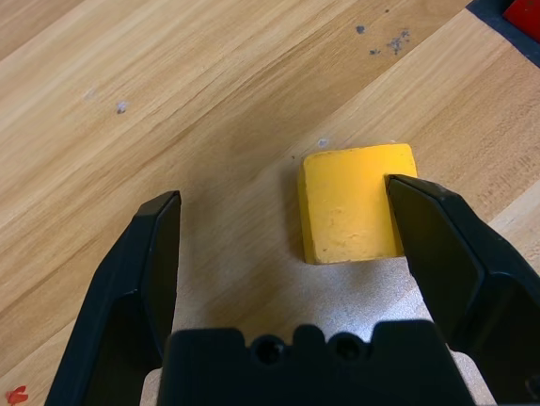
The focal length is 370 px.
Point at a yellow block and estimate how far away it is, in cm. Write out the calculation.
Location: (352, 204)
Opposite edges: (354, 147), (364, 260)
Size in pixels = √((364 − 354)² + (260 − 147)²) = 113 px
Actual size ≈ 3.9 cm
Depth = focal length × actual size / size in pixels = 370 × 3.9 / 113 = 12.8 cm
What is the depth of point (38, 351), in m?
0.165
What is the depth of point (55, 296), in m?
0.171
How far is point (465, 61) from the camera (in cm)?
17.9
